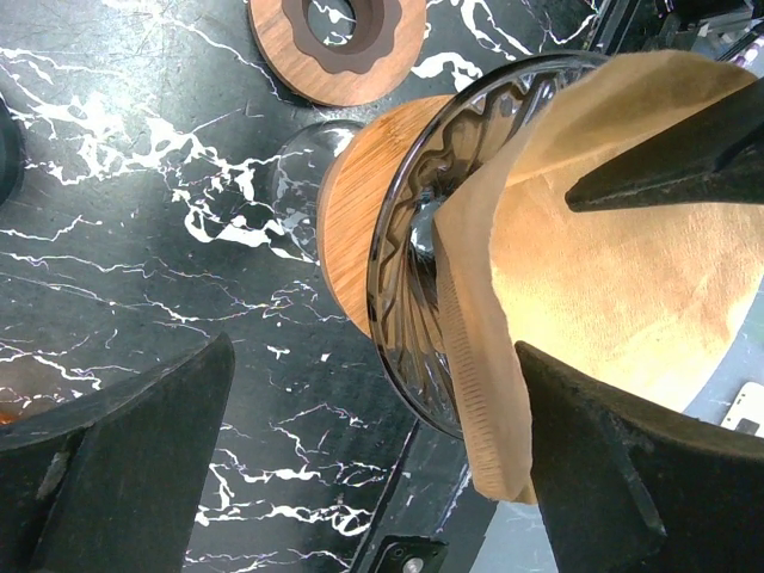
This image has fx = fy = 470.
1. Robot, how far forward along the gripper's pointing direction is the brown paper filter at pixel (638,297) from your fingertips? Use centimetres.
That'd be 1.1 centimetres.
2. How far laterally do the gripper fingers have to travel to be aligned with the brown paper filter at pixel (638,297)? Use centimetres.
From here, 8.4 centimetres to the right.
